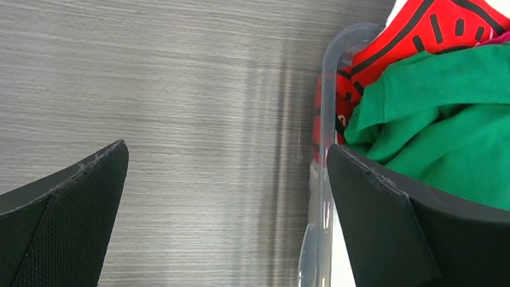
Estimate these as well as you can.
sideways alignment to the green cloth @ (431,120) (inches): 5.9 right
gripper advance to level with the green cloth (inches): 2.8
